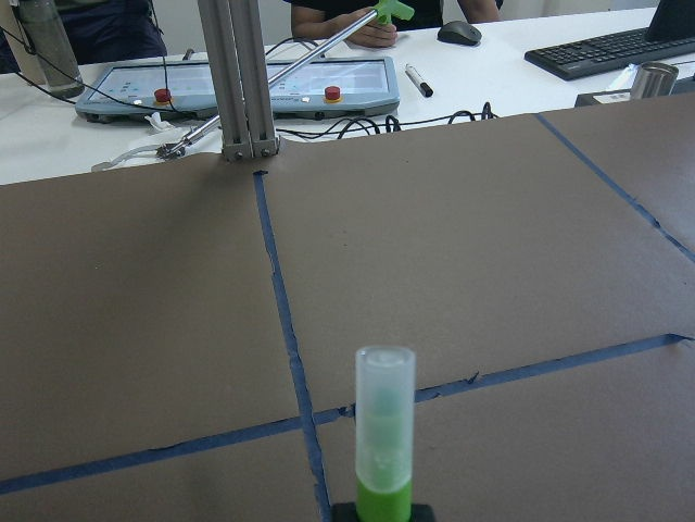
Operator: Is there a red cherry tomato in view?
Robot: No.
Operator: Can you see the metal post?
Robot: Yes.
